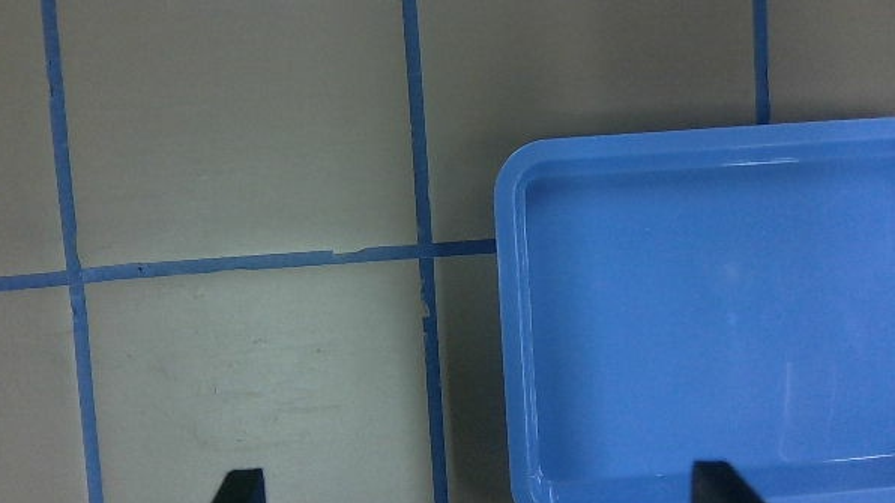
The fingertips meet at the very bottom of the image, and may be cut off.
Is the tray seen at (696, 280) at a distance of less than 20 centimeters from the tips of the gripper fingers? True or false?
Answer: false
